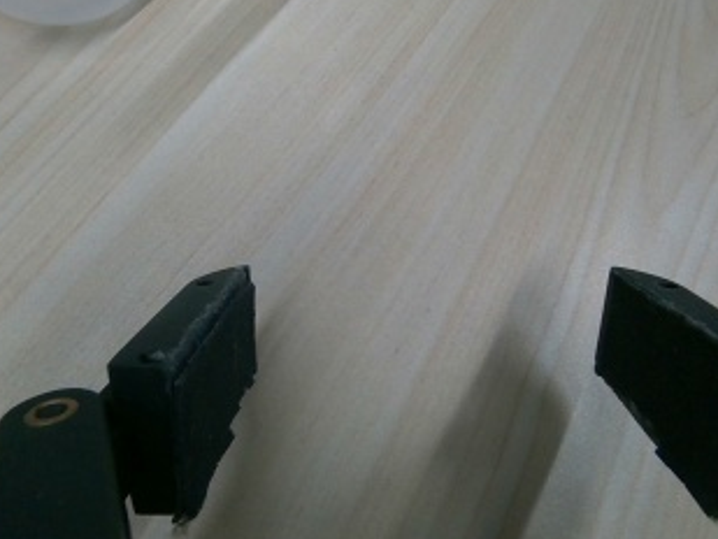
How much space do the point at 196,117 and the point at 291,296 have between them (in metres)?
0.055

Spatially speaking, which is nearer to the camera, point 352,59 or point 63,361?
point 63,361

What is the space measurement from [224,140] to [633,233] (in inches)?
4.37

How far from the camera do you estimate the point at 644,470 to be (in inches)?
4.34

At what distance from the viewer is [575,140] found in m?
0.141

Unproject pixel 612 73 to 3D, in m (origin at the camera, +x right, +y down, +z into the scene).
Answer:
(0.079, -0.061, 0.152)

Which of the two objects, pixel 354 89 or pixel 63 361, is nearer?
pixel 63 361

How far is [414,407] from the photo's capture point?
11.1 centimetres

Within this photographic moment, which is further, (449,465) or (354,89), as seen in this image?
(354,89)

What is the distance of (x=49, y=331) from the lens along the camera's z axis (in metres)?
0.111

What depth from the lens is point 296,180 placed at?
129 mm

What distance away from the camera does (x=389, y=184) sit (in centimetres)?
13.1

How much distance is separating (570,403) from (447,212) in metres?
0.055

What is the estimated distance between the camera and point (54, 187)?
0.403 feet

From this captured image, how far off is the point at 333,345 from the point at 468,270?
0.038m

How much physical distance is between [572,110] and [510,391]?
3.39 inches

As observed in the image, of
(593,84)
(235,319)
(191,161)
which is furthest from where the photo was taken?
(593,84)

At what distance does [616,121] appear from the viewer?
0.145 metres

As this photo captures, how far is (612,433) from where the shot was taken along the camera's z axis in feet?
0.369

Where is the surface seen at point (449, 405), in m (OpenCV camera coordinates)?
(0.020, 0.030, 0.112)

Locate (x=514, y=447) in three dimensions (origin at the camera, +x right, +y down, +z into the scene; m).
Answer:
(0.035, 0.039, 0.110)

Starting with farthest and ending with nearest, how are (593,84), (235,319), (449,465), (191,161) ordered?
(593,84) > (191,161) > (449,465) > (235,319)

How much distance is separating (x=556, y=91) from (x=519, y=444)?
0.102 m
